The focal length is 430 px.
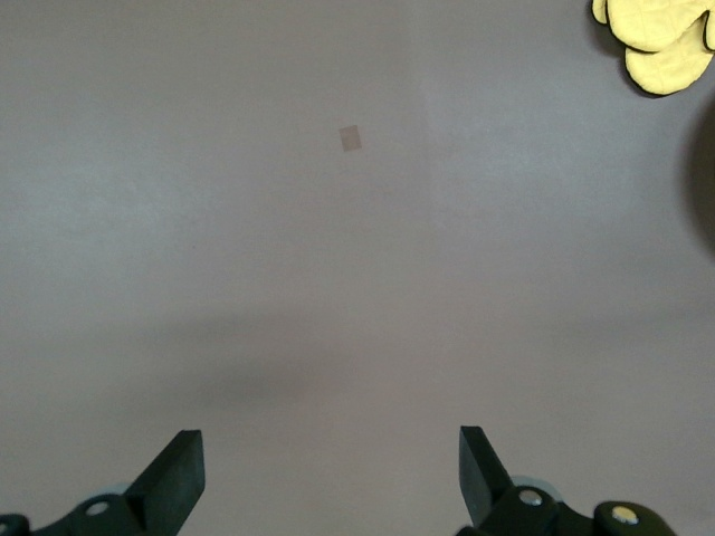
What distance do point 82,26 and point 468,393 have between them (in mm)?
691

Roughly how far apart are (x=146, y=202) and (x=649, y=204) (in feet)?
2.141

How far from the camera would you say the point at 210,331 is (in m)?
0.588

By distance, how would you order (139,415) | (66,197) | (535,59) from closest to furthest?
1. (535,59)
2. (66,197)
3. (139,415)

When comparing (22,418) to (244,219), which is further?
(22,418)

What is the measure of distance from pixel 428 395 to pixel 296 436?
19.2cm

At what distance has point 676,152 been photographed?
1.774 feet

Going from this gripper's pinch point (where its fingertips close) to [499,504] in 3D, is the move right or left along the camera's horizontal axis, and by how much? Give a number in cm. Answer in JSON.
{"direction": "right", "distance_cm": 4.4}

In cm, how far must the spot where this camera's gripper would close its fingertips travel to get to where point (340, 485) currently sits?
50.8

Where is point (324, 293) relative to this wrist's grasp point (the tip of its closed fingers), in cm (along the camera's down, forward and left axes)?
(-3.5, 41.2, 3.8)

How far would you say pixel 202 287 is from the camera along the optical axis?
581 mm

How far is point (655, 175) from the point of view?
0.545m

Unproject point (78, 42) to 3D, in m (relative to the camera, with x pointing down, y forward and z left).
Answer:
(-0.292, 0.545, 0.358)

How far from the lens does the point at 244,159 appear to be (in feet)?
1.828

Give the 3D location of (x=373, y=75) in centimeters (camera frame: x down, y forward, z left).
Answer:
(-24.7, 53.9, -1.6)

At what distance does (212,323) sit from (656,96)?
2.095 feet

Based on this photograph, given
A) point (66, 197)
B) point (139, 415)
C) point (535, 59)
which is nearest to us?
point (535, 59)

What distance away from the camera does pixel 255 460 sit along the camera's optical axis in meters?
0.611

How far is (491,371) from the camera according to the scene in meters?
0.584

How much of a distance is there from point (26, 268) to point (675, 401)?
0.901m

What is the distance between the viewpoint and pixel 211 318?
58.6 centimetres

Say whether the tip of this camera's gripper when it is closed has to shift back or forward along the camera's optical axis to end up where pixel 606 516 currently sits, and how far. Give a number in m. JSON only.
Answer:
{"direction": "back", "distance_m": 0.069}

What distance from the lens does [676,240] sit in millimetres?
555

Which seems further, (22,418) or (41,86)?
(22,418)

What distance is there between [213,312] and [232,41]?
1.142 feet

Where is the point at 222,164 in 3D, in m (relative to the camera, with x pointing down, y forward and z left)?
(-0.140, 0.559, 0.179)

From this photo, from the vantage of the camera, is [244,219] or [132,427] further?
[132,427]
